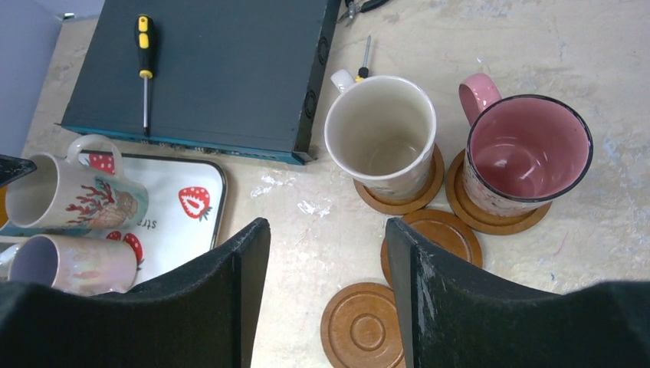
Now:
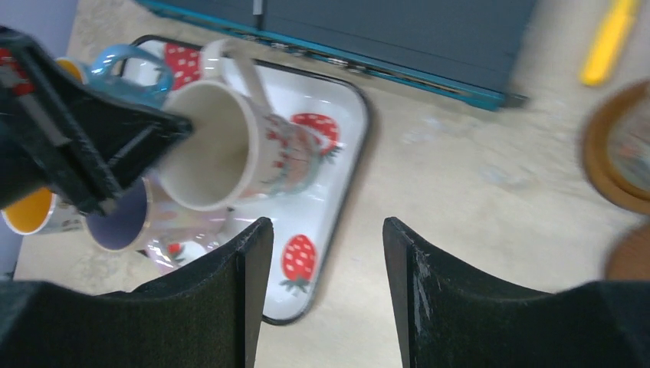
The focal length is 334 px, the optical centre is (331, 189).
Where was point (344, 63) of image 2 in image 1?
[204, 149]
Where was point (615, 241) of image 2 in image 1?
[385, 237]
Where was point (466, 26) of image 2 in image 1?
[267, 116]
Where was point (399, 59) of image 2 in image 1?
[232, 142]
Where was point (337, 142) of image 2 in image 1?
[209, 204]
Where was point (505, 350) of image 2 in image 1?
on the gripper
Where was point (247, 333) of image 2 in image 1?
on the gripper
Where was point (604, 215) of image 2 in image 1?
[376, 220]
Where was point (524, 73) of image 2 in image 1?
[317, 139]
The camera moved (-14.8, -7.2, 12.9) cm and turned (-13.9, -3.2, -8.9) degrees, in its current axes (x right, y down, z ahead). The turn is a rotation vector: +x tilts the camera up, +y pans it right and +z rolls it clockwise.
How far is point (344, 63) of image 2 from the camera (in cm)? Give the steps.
Match in image 1: (204, 149)
Lens distortion: small
Corrected for the turn = (204, 149) rotated by (13.9, 3.2, 8.9) degrees = (232, 45)
Disparity in x = 232 - 344 = -112 px
Pixels from centre = 232 - 331 = -99 px
Depth = (focal length * move right - pixels from centre * move ahead) / disparity = (334 * (-14.8) - (-99) * 12.9) / (-112) = (-4943.2 - (-1277.1)) / (-112) = -3666.1 / (-112) = 32.7 cm
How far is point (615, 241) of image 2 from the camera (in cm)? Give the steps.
Match in image 1: (385, 237)
Lens distortion: small
Corrected for the turn = (385, 237) rotated by (13.9, 3.2, 8.9) degrees = (402, 165)
Disparity in x = 402 - 615 = -213 px
Pixels from centre = 402 - 331 = 71 px
Depth = (focal length * move right - pixels from centre * move ahead) / disparity = (334 * (-14.8) - 71 * 12.9) / (-213) = (-4943.2 - 915.9) / (-213) = -5859.1 / (-213) = 27.5 cm
